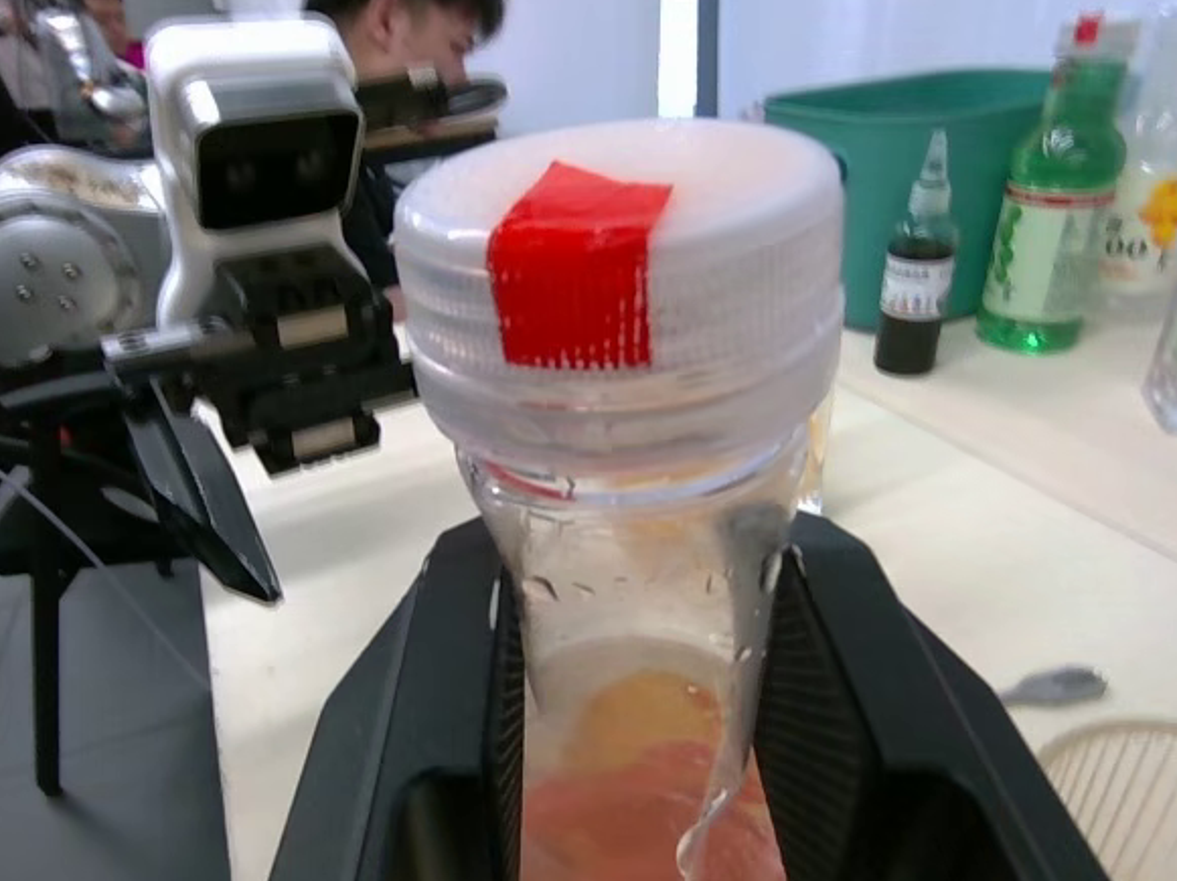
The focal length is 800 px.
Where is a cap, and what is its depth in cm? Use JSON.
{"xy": [618, 268], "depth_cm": 5.6}
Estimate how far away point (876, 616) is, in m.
0.067
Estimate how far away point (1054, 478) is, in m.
0.403
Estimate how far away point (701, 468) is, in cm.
6.3
